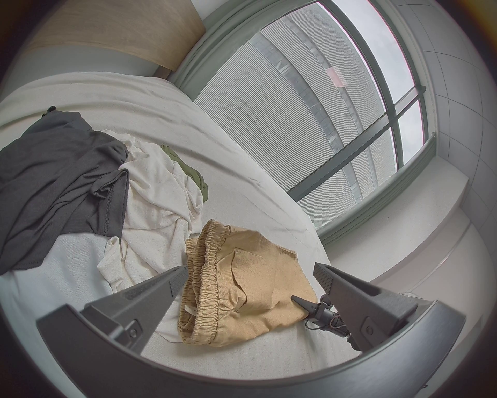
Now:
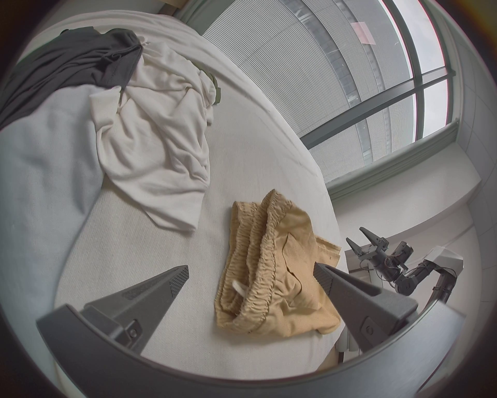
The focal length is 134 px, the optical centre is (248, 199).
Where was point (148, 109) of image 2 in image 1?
[146, 256]
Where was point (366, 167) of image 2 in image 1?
[356, 206]
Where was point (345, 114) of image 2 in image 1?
[330, 162]
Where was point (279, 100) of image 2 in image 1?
[268, 156]
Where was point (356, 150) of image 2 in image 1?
[344, 193]
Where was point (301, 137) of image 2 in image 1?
[291, 188]
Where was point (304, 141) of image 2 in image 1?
[294, 192]
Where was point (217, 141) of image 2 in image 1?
hidden
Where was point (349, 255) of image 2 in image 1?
hidden
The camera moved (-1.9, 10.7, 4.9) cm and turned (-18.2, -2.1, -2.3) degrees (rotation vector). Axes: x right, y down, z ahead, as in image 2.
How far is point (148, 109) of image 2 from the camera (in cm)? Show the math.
In image 1: (146, 256)
Lens distortion: too large to triangulate
Estimated depth ≈ 9.7 cm
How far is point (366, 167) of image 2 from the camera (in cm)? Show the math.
In image 1: (356, 206)
Lens distortion: too large to triangulate
Estimated depth ≈ 133.1 cm
